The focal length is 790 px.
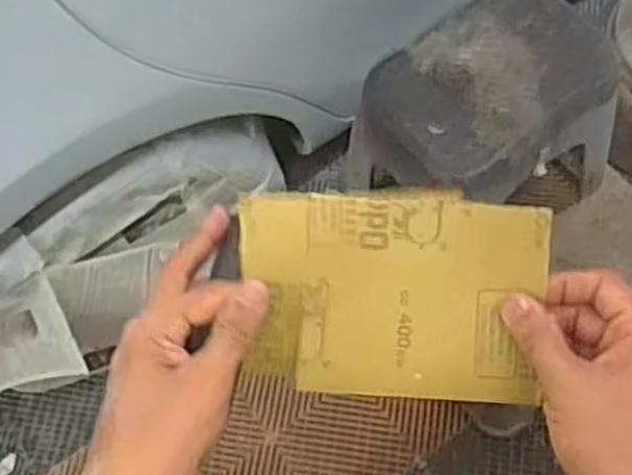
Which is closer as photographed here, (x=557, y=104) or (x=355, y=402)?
(x=557, y=104)

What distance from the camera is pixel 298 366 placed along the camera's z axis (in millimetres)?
458

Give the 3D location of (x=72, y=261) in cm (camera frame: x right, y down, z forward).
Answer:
(-36.3, 3.6, 118.9)

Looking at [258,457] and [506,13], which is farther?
[258,457]

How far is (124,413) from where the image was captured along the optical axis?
409 mm

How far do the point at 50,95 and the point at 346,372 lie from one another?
627 mm

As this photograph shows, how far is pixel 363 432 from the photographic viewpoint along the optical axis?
149.5 cm

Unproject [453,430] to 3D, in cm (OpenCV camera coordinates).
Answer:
(25.0, 35.2, 143.9)

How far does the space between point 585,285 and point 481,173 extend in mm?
599

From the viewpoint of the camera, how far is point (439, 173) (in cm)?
103.6

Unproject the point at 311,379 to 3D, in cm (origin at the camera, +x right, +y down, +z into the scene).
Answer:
(-0.2, 8.2, 45.9)

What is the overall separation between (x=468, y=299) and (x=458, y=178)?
0.586 m

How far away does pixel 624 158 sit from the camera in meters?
1.515

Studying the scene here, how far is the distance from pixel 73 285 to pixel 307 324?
2.736ft

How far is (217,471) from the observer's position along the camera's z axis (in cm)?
149.8

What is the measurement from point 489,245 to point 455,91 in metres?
0.667

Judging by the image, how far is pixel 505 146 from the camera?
3.418ft

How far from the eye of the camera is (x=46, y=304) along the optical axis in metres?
1.199

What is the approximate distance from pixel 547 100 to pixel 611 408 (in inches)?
28.65

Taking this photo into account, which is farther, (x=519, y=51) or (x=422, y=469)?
(x=422, y=469)

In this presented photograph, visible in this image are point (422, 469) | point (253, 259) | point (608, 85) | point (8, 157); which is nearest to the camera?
point (253, 259)

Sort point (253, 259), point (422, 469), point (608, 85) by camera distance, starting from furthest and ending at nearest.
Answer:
point (422, 469) → point (608, 85) → point (253, 259)

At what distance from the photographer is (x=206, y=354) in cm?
42.3
